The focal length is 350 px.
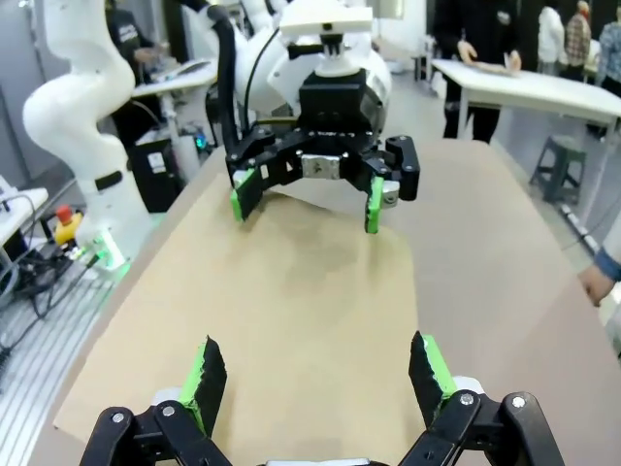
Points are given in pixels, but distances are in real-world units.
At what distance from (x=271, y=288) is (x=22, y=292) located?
0.707 m

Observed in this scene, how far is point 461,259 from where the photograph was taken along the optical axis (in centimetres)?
40.5

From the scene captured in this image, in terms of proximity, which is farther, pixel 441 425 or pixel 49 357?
pixel 49 357

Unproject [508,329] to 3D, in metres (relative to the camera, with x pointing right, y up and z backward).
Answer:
(0.202, -0.084, -0.315)

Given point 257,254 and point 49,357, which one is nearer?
point 257,254

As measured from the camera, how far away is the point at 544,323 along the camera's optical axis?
1.028ft

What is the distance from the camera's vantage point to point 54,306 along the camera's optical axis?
0.580m

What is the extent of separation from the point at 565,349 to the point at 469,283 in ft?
0.438

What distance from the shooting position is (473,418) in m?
0.088

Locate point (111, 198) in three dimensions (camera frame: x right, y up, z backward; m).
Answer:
(-0.374, 0.092, -0.591)

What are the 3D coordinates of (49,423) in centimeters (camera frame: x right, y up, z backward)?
(-26.7, -18.0, -25.8)

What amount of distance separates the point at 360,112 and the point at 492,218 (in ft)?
0.982

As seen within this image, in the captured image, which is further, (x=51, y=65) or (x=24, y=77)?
(x=51, y=65)

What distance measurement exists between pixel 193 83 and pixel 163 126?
556mm

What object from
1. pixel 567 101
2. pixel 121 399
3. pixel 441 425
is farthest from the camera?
pixel 567 101

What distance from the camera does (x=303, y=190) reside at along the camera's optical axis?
1.853ft

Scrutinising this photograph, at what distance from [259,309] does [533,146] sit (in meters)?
3.429

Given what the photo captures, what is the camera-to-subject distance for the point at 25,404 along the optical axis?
0.410 metres

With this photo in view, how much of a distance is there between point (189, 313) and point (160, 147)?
78.83 inches

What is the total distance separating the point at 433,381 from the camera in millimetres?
108

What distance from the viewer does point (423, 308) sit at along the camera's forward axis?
0.352 meters

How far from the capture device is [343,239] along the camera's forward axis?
289 mm

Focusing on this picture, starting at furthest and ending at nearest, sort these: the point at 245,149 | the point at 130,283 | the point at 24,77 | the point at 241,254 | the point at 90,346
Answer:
the point at 24,77, the point at 130,283, the point at 90,346, the point at 245,149, the point at 241,254
